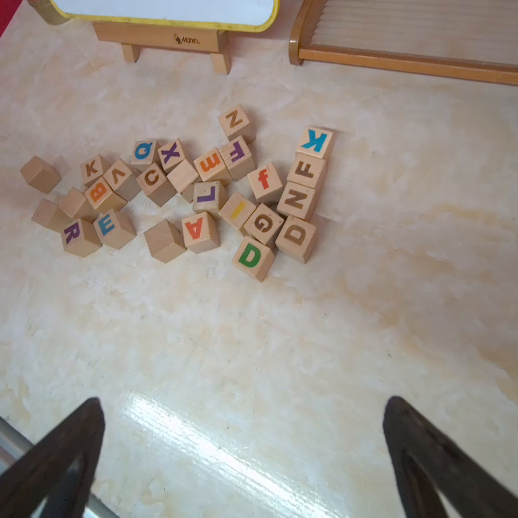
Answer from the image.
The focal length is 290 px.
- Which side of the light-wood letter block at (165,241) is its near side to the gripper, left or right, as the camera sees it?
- right
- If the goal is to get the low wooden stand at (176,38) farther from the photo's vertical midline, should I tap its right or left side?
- right
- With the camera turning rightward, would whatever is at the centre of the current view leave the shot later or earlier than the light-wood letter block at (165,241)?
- later
